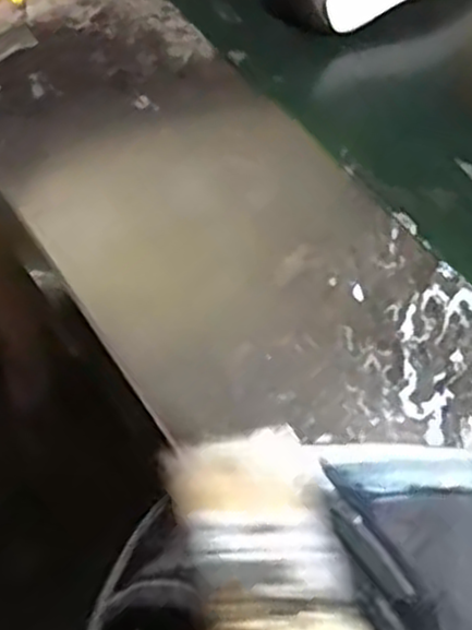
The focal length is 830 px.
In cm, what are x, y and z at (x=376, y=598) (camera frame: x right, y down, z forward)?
(4.7, 9.1, 28.6)

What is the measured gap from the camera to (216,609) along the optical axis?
21.3 centimetres

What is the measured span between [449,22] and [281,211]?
0.364 metres

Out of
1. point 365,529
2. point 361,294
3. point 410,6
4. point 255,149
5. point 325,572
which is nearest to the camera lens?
point 325,572

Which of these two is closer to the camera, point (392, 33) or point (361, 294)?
point (361, 294)

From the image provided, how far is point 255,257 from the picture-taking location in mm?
552

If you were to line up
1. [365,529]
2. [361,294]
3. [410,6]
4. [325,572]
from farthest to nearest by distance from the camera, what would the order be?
1. [410,6]
2. [361,294]
3. [365,529]
4. [325,572]

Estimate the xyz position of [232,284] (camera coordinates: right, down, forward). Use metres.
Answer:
(-0.002, -0.021, 0.541)

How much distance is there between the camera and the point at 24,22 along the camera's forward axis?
2.223 feet

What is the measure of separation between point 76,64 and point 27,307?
0.242 metres

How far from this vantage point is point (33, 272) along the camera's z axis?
773 millimetres

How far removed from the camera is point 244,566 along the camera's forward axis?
0.224 meters

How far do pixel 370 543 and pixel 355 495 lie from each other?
16 millimetres

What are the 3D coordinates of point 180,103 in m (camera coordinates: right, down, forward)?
(-0.044, -0.166, 0.638)

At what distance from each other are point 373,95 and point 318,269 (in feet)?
1.035

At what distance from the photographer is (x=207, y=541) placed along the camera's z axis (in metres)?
0.229

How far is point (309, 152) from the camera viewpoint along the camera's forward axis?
0.614 meters

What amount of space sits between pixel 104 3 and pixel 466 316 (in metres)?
0.421

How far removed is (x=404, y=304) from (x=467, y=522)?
0.263 metres

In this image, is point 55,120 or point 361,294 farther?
point 55,120

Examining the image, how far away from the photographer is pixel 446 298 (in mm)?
536

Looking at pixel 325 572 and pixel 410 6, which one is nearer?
pixel 325 572

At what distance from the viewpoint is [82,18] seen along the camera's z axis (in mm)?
692
